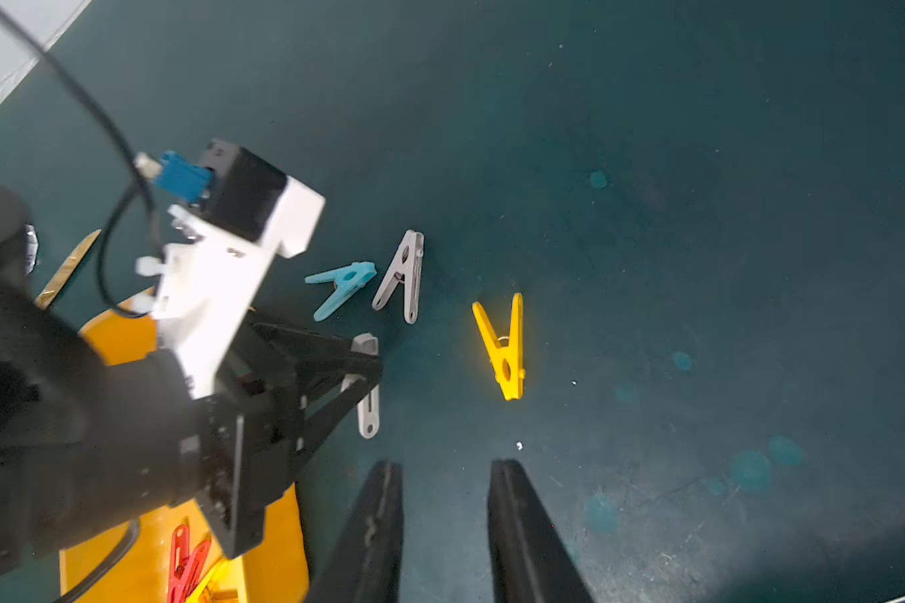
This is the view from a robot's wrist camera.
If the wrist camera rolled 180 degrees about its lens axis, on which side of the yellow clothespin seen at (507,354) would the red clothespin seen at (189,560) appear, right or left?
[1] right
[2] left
1

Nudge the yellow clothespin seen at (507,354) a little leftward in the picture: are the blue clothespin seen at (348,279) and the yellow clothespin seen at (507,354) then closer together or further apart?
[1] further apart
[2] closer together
2

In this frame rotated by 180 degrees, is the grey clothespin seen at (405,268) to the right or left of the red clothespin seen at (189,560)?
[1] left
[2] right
1

